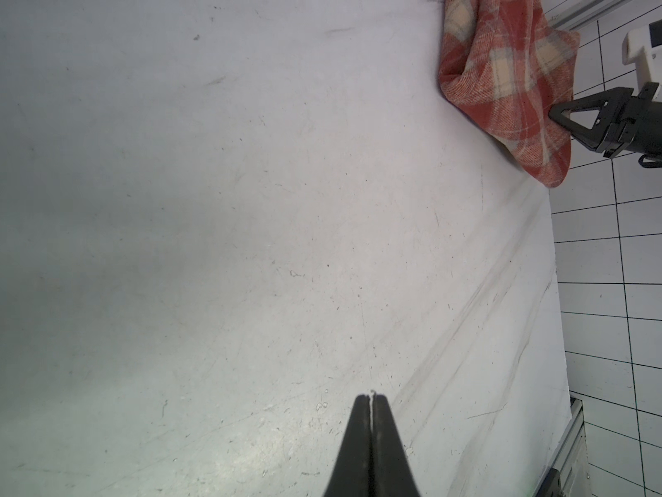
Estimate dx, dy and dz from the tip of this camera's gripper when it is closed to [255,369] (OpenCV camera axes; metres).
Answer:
(-0.053, 0.013, 0.072)

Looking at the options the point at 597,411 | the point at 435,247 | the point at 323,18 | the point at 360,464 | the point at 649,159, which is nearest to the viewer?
the point at 360,464

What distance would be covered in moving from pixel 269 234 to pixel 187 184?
0.048m

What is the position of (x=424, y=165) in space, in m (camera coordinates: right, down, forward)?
(0.092, -0.076, 0.264)

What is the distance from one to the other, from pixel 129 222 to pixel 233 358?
80mm

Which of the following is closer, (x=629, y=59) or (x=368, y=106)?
(x=368, y=106)

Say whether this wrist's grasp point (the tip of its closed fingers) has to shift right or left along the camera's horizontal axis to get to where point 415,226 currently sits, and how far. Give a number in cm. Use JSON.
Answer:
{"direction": "right", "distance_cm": 6.8}

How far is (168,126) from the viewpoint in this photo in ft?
0.491

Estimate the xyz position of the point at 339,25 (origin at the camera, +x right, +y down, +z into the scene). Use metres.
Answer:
(0.007, -0.159, 0.214)

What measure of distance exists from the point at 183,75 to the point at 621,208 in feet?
2.161

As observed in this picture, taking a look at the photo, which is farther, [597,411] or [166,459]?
[597,411]

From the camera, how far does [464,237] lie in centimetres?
29.6

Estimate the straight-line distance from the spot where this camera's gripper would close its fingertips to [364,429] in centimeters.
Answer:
1.7

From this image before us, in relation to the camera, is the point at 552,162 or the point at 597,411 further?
the point at 597,411

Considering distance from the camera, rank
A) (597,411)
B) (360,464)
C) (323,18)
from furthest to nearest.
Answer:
(597,411) > (323,18) > (360,464)

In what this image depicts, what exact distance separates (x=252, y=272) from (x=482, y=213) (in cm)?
28.3

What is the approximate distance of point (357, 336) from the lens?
0.207 metres

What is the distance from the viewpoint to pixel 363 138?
0.222 metres

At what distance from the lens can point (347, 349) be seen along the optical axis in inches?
7.93

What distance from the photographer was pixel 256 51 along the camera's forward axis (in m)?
0.177

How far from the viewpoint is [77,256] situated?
0.426 ft

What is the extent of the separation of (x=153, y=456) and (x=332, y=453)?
0.342 ft

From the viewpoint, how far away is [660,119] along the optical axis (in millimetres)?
285

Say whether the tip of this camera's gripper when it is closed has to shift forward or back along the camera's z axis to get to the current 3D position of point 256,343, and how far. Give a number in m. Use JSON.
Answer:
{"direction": "forward", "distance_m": 0.074}

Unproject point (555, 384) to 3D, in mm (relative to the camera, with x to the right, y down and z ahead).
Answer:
(384, 217, 433)

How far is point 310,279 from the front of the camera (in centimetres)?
18.8

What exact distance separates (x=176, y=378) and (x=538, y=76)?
52.9cm
